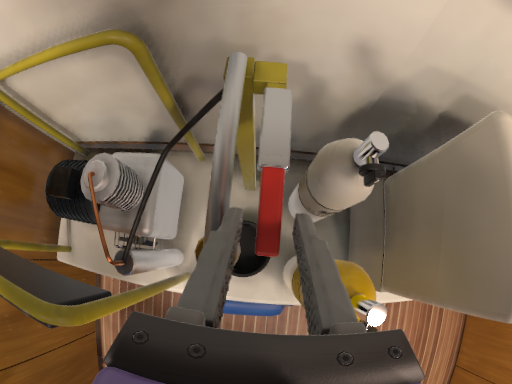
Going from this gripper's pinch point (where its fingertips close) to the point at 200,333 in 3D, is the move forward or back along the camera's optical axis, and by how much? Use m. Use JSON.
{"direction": "back", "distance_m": 0.113}

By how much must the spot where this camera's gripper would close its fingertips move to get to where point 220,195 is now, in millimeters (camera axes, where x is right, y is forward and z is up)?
(-36, 14, 18)

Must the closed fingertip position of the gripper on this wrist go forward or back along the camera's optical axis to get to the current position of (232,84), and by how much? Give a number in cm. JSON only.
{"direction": "forward", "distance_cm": 2.9}

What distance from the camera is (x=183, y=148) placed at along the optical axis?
0.717 m

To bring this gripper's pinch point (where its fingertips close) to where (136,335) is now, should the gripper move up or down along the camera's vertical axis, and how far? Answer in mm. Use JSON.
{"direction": "down", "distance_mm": 16}

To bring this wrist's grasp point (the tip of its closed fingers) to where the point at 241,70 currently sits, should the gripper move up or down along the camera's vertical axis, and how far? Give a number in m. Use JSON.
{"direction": "up", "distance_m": 0.132}

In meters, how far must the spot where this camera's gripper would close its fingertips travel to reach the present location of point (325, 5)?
0.267

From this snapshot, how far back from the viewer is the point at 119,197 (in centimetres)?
42.0

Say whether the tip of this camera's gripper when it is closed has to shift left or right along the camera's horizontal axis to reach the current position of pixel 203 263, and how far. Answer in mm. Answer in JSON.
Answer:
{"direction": "left", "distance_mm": 31}

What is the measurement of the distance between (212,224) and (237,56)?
0.155 m

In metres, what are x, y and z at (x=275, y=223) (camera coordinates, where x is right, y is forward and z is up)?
(0.013, 0.153, -0.020)

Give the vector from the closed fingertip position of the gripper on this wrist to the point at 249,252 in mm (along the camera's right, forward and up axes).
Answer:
(-27, 493, -150)

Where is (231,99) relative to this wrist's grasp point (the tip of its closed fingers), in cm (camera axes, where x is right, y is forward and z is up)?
(-2.9, 2.7, 10.0)

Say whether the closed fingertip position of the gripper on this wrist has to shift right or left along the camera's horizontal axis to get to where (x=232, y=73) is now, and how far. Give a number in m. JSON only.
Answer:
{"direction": "left", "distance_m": 0.030}

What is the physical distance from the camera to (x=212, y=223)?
177mm

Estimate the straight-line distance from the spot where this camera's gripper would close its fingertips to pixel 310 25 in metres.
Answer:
0.267

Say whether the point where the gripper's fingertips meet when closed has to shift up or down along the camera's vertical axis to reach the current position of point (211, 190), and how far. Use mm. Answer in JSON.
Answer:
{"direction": "up", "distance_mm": 22}

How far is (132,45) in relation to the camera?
0.258 m
